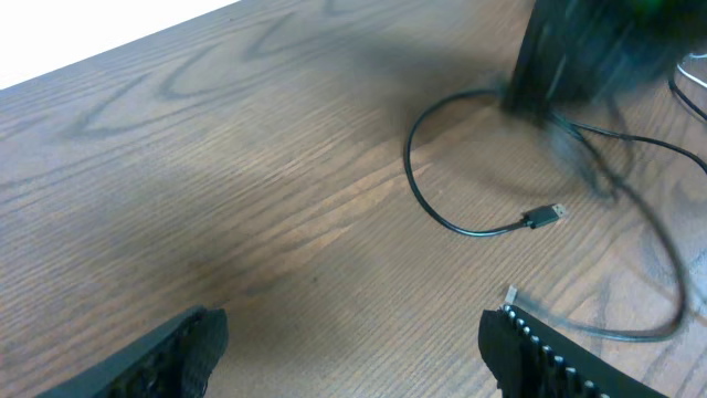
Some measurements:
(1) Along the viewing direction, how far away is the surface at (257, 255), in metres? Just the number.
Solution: 0.294
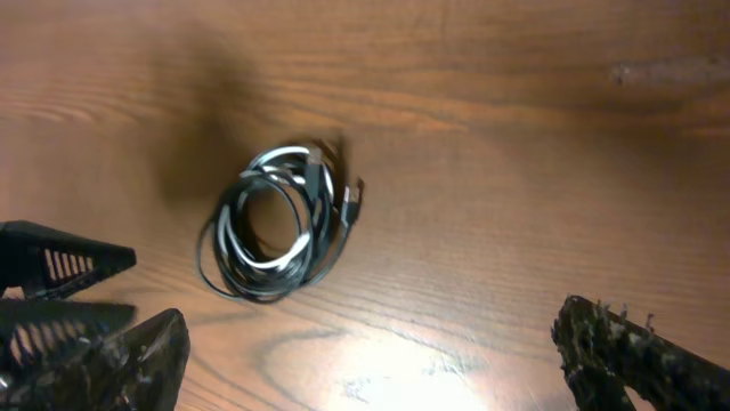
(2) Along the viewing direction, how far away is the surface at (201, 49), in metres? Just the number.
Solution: 0.403
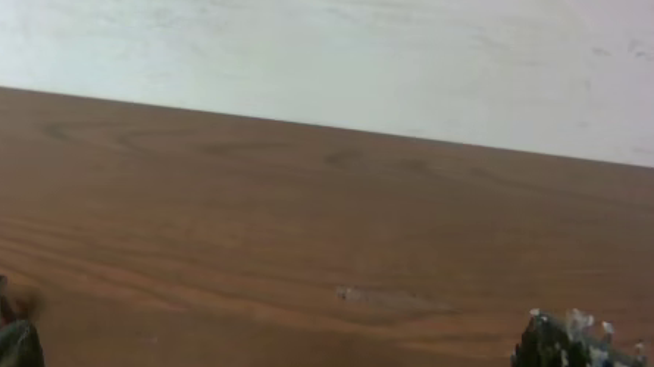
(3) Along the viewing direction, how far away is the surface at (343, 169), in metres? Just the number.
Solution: 0.511
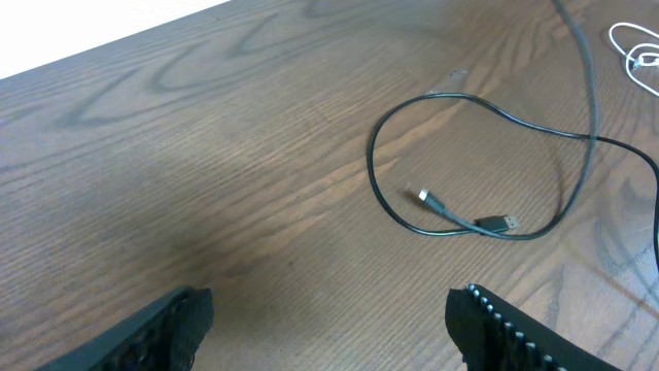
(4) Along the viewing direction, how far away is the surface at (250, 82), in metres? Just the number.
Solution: 0.398
